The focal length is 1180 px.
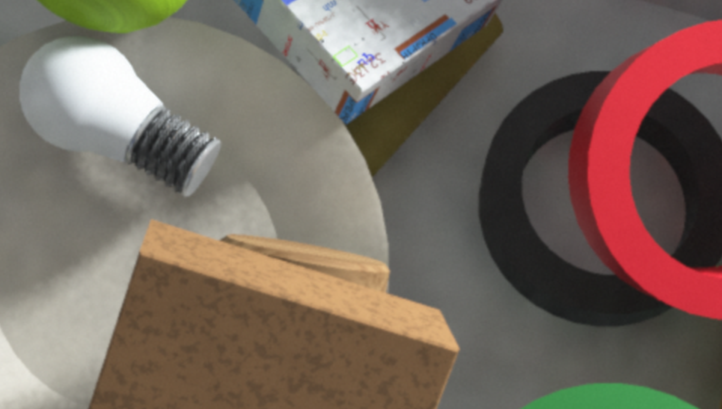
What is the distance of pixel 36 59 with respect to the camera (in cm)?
43.9

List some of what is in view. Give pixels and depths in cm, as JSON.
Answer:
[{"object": "bulb", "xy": [110, 112], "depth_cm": 43.6}]

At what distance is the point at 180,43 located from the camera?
470mm

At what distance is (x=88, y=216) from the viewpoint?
474 mm

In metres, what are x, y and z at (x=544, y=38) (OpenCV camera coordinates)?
(0.085, -0.077, 0.546)

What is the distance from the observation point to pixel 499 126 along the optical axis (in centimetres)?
53.2

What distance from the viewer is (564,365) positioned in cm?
49.7

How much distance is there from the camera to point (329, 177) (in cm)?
46.7

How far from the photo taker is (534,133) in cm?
50.5

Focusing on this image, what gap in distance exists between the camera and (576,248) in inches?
20.21
